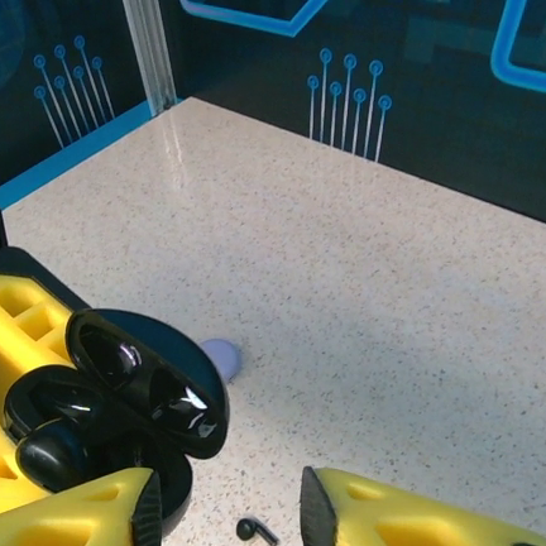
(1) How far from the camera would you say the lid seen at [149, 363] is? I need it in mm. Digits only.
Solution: 112
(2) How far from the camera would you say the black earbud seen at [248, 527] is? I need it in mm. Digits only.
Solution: 385
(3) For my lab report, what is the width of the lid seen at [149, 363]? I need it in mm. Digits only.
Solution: 21
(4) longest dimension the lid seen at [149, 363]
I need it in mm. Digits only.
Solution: 45
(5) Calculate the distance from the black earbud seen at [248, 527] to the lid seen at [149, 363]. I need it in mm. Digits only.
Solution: 318
